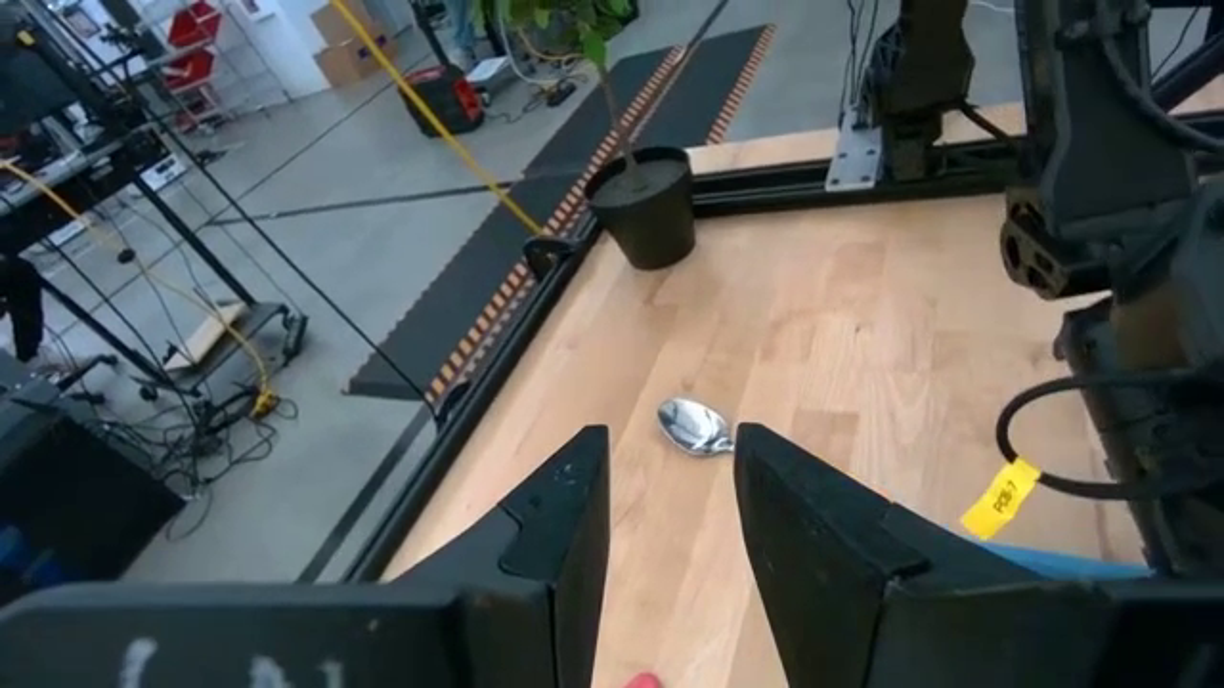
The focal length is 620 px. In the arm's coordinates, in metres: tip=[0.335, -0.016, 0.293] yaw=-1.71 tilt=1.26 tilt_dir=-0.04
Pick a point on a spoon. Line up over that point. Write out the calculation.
Spoon: at (691, 421)
Spot straight below the gripper: below the image
Error right in the image ~ -0.036 m
Error up in the image ~ 0.273 m
Image right, in the arm's axes = (cos(yaw), sin(yaw)) = (cos(-1.71), sin(-1.71)) = (-0.139, -0.990)
Image up, in the arm's axes = (-sin(yaw), cos(yaw)) = (0.990, -0.139)
Move = error right * image right + error up * image up = -0.036 * (-0.139, -0.990) + 0.273 * (0.990, -0.139) = (0.275, -0.002) m
New position = tip + move = (0.335, -0.016) + (0.275, -0.002) = (0.610, -0.018) m
Distance to move = sqrt(0.275**2 + (-0.002)**2) = 0.275 m
Lined up already (within 0.02 m)? 0.275 >= 0.02, so no
